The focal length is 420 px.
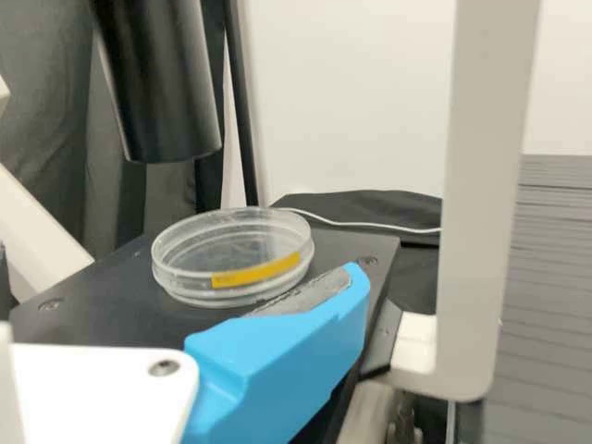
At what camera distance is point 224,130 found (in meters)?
0.996

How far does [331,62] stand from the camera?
84.5 cm

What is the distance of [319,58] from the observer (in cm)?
85.2

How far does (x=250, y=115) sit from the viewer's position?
0.957 metres

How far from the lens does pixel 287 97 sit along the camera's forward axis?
0.909m

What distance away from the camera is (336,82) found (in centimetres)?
85.4

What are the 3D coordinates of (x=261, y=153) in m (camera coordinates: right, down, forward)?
(-0.081, -0.160, 0.977)

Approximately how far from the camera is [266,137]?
3.147 ft

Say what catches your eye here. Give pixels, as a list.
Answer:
- yellow-orange strip [259,270]
- black tube [162,82]

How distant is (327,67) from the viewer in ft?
2.793
